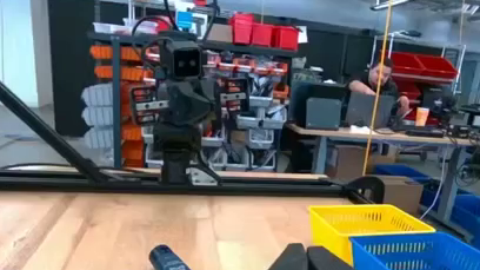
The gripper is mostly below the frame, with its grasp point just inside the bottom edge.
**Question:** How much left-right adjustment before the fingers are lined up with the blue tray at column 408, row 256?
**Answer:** 18.0 centimeters right

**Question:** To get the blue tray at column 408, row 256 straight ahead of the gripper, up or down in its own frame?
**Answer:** down

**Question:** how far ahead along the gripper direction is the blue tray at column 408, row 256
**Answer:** 35.6 centimeters

